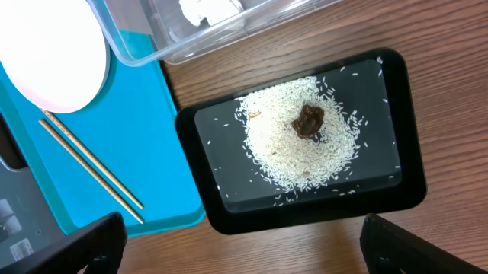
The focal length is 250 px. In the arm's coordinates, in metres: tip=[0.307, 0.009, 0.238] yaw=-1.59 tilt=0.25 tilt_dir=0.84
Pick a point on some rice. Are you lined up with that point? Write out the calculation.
Rice: pixel (299, 160)
Where the gripper would land: (277, 115)
Error right in the image ≈ 0.031 m
Error up in the image ≈ -0.061 m
Image right, in the arm's axes = (cos(yaw), sin(yaw)) = (cos(-1.59), sin(-1.59)) = (-0.019, -1.000)
Image up, in the arm's axes = (-sin(yaw), cos(yaw)) = (1.000, -0.019)
Move = error right · image right + error up · image up = 0.031 · (-0.019, -1.000) + (-0.061) · (1.000, -0.019) = (-0.062, -0.030) m
Target = tip + move = (0.307, 0.009) + (-0.062, -0.030) = (0.245, -0.021) m
Distance to move = √((-0.062)² + (-0.030)²) = 0.069 m
Lined up (within 0.02 m)? 0.069 ≥ 0.02, so no
